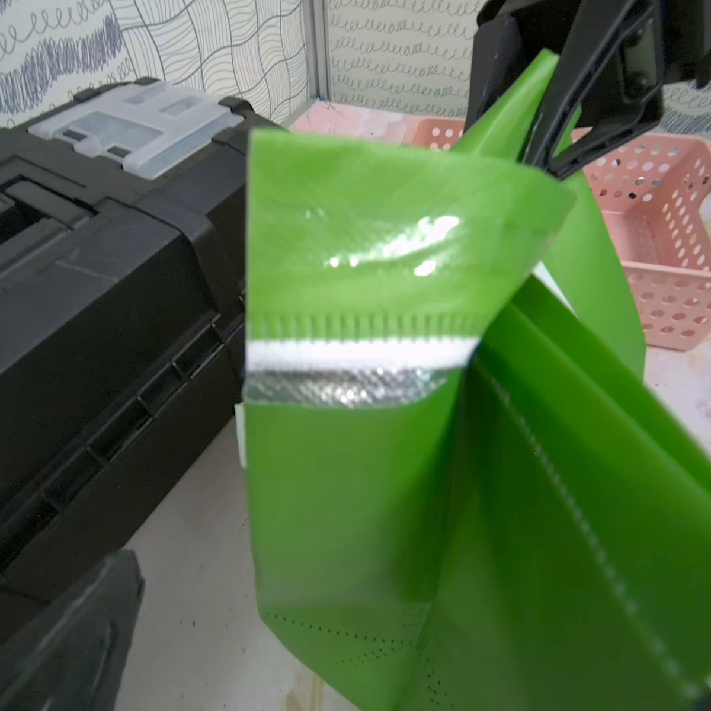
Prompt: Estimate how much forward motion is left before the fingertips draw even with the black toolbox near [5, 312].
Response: About 9.3 centimetres.

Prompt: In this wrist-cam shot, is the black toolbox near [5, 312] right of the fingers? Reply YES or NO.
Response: NO.

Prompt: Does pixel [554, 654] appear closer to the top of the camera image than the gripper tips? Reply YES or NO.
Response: NO.

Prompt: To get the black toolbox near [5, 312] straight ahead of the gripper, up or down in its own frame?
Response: Up.

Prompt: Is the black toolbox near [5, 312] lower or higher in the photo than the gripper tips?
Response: Higher.

